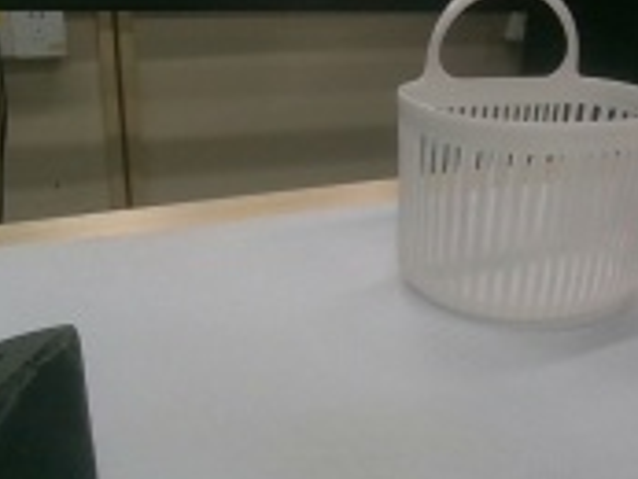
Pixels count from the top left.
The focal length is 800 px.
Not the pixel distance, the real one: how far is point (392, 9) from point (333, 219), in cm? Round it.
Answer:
I'd say 121 cm.
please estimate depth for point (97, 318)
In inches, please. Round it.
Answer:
Its depth is about 14 in.
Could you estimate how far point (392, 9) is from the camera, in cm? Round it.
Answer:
Point (392, 9) sits about 159 cm away.
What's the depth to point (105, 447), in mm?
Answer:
I'd say 270 mm.
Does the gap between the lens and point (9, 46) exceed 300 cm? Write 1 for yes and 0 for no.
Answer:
0
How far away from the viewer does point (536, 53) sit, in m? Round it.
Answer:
That's 1.55 m.
